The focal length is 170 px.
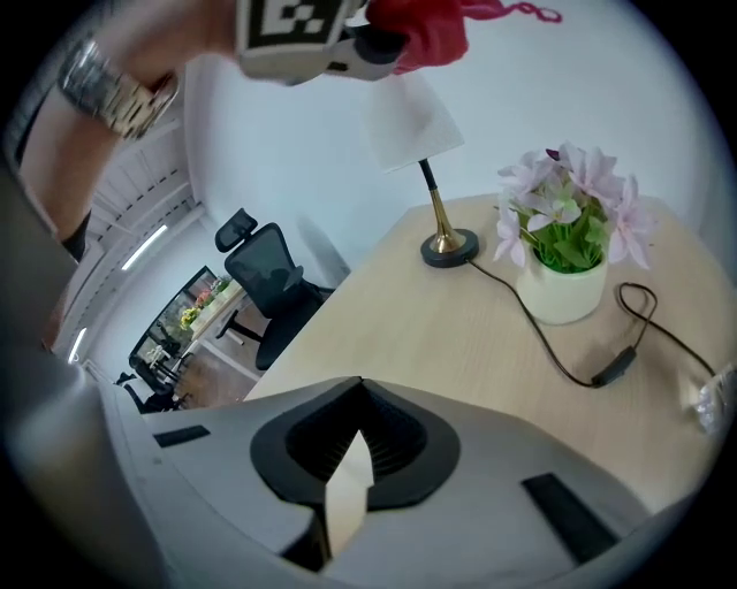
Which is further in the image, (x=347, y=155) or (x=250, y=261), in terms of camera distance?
(x=250, y=261)

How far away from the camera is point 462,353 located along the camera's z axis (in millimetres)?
209

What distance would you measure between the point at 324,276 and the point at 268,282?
70.8 centimetres

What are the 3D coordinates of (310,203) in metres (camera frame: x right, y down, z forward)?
(-0.376, -0.614, 1.086)

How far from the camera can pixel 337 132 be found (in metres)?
0.634

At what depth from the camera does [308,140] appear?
2.401ft

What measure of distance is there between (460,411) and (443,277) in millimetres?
299

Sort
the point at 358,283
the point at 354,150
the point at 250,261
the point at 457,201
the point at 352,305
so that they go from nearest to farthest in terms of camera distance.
the point at 352,305, the point at 358,283, the point at 457,201, the point at 354,150, the point at 250,261

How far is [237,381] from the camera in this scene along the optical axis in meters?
1.637

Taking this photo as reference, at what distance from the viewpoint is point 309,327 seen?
16.13 inches

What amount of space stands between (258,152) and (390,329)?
1.516 meters

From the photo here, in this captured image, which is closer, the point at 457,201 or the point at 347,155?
the point at 457,201

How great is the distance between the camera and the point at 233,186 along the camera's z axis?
1443 millimetres

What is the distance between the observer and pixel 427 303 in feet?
0.989

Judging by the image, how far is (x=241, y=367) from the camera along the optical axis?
1.311 meters

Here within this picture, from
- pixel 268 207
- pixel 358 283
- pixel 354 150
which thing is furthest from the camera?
pixel 268 207

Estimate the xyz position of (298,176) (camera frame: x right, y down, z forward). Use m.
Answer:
(-0.426, -0.745, 0.955)

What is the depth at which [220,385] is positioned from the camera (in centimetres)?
170.9

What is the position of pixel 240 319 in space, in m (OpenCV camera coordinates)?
(-2.408, 0.517, 2.908)

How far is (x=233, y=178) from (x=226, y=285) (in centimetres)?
115.5

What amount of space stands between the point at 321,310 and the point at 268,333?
86.7 centimetres

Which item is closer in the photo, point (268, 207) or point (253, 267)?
point (253, 267)

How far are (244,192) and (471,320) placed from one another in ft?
6.933
